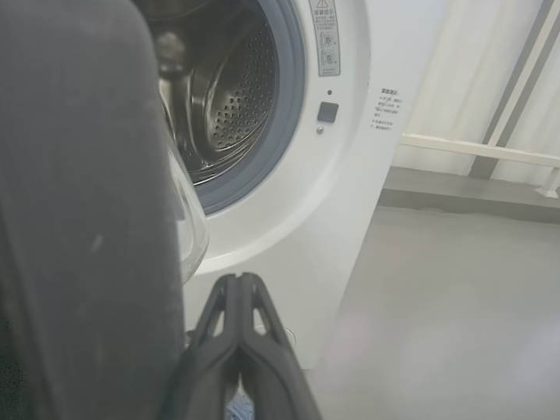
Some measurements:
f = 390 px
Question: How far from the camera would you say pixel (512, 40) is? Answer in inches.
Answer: 52.0 in

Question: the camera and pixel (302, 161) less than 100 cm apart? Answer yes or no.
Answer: yes

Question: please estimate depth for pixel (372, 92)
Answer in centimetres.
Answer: 44.8 cm

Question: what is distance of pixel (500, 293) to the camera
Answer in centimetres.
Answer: 103.2 cm

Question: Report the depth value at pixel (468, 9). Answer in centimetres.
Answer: 127.9 cm

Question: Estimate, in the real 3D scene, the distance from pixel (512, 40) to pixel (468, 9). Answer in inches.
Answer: 7.2 in

